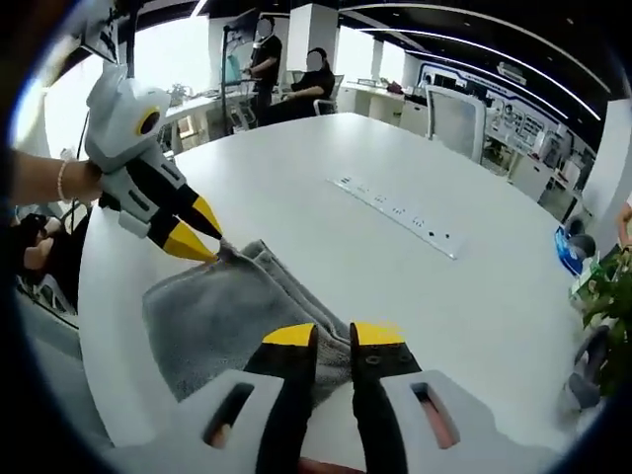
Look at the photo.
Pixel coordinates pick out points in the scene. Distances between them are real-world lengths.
As the crow flies, pixel <440, 122> to pixel <481, 186> is 662 mm.
Measured from the camera, pixel <351, 66> is 4143 mm away.
In the real scene, pixel <441, 279> and pixel <435, 320> are separated by 65 mm, point to point.
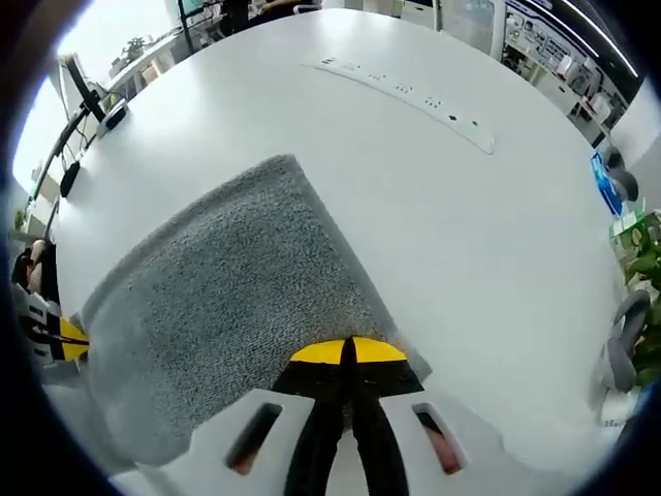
As the crow flies, pixel <472, 154> to pixel <496, 140> is 69 mm.
Measured from the camera, pixel <405, 187> is 164 mm away.
In the real scene, pixel <339, 339> and pixel <405, 187> are separated by 122 mm, point to point.
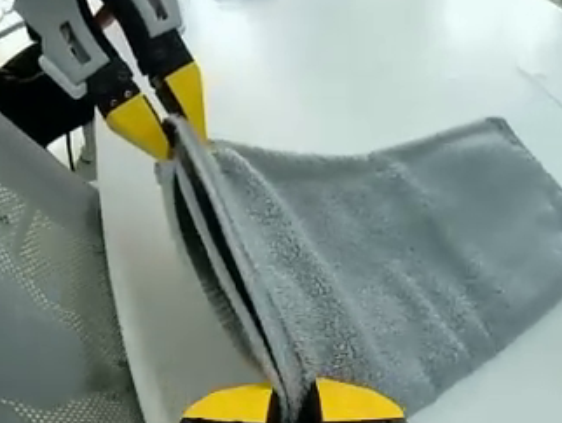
As the crow flies, pixel <100, 371> to pixel <173, 257> is 96 mm.
Measured from the camera, pixel <404, 83> is 389 mm away.
In the real scene, pixel <404, 83> and pixel <482, 193> are separated by 175 mm, point to point.
